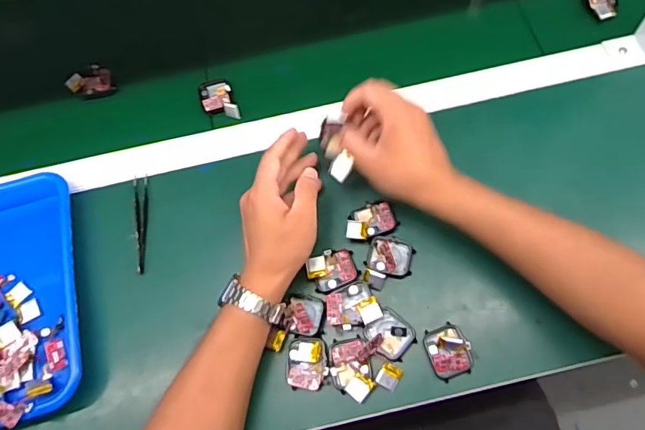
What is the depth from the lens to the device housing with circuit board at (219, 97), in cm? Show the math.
Edge pixels: (201, 105), (238, 106)
Actual span across the view ≈ 4.5 cm
Span in pixels = √((238 - 201)² + (106 - 105)²) = 37 px
Focal length ≈ 470 px
Distance from the camera = focal length × actual span / span in pixels = 470 × 4.5 / 37 = 57.2 cm
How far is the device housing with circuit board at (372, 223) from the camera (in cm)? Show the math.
Edge pixels: (345, 234), (396, 217)
Actual span across the view ≈ 5.6 cm
Span in pixels = √((396 - 345)² + (234 - 217)²) = 54 px
Distance from the camera = focal length × actual span / span in pixels = 470 × 5.6 / 54 = 48.7 cm
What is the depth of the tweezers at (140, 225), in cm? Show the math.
Edge pixels: (140, 177), (143, 273)
Actual span across the view ≈ 10.5 cm
Span in pixels = √((143 - 140)² + (273 - 177)²) = 96 px
Distance from the camera = focal length × actual span / span in pixels = 470 × 10.5 / 96 = 51.4 cm
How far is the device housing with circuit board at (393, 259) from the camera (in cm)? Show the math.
Edge pixels: (368, 251), (412, 261)
Actual span across the view ≈ 4.5 cm
Span in pixels = √((412 - 368)² + (261 - 251)²) = 45 px
Distance from the camera = focal length × actual span / span in pixels = 470 × 4.5 / 45 = 47.0 cm
